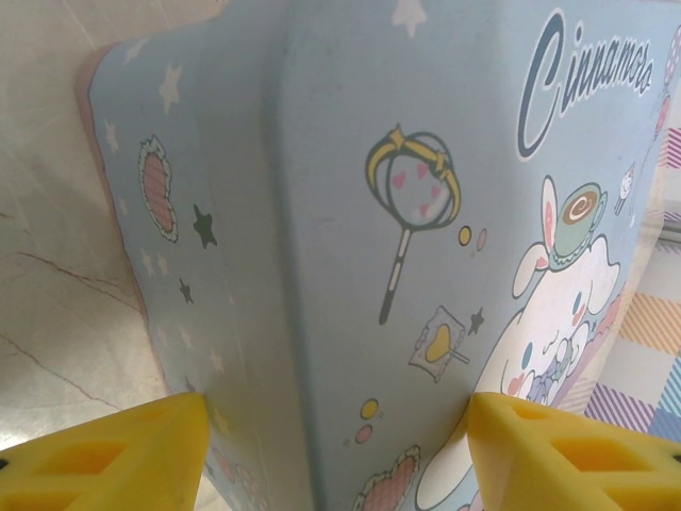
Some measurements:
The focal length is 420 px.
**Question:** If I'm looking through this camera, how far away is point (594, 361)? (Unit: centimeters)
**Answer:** 57.6

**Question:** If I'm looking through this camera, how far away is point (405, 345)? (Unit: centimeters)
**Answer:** 6.9

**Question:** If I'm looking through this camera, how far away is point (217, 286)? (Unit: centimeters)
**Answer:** 6.8

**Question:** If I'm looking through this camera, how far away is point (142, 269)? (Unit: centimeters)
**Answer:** 9.8

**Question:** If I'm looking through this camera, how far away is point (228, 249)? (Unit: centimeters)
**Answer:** 6.1

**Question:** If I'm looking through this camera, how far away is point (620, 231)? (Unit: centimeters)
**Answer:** 13.9

